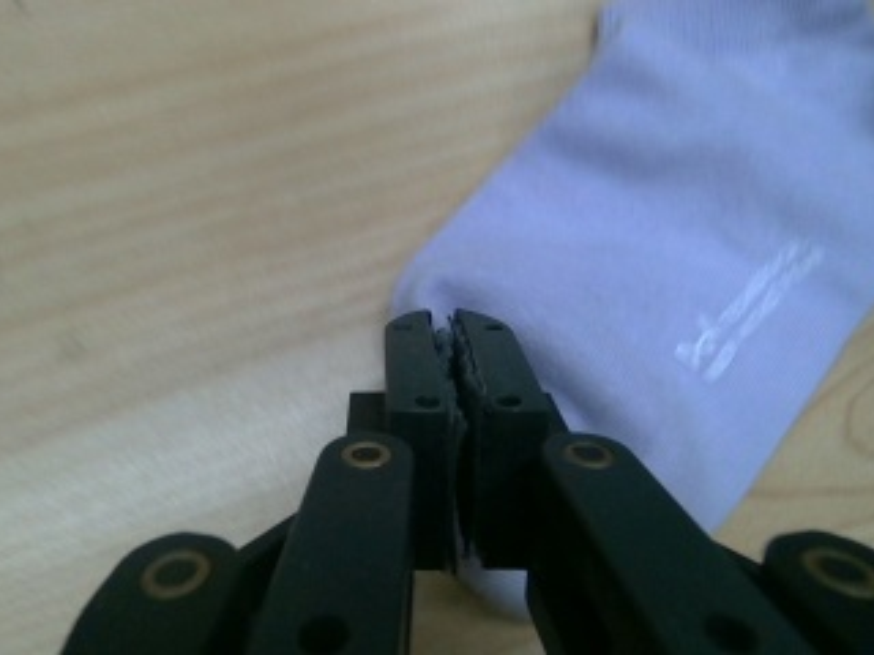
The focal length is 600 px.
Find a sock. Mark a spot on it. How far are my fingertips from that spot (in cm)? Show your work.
Where the fingertips would meet: at (433, 367), depth ≈ 11.4 cm
Sock: at (695, 227), depth ≈ 11.8 cm
Forward = object depth - fingertip depth = 11.8 - 11.4 = 0.4 cm
Right of the fingertips ≈ 5.3 cm
Down from the fingertips ≈ -2.8 cm
Distance = √(forward² + right² + down²) = √(0.4² + 5.3² + (-2.8)²) = 6.0 cm
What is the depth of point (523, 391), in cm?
7.7
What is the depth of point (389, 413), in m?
0.077
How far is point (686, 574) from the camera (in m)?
0.052
